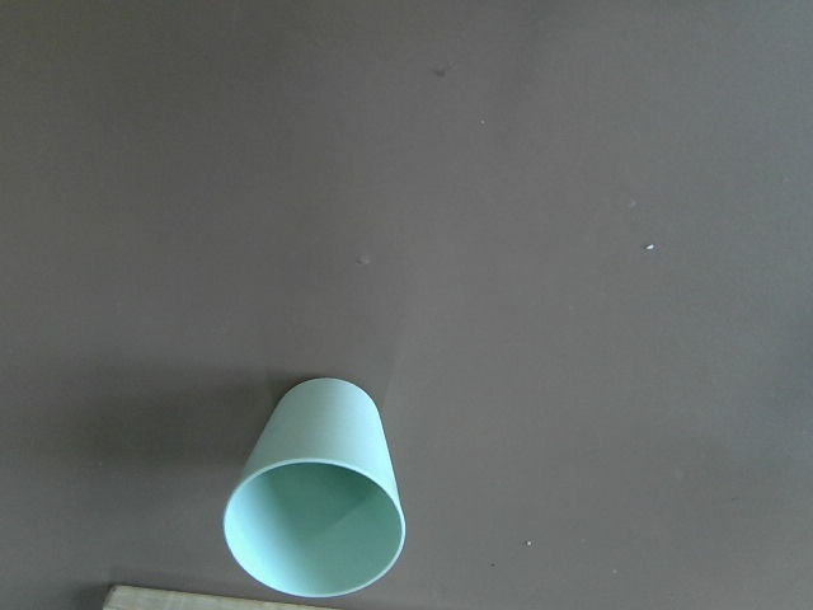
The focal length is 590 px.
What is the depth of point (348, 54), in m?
0.25
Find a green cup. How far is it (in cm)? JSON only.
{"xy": [319, 510], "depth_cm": 29.7}
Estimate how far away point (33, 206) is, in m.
0.27
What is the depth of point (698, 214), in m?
0.29
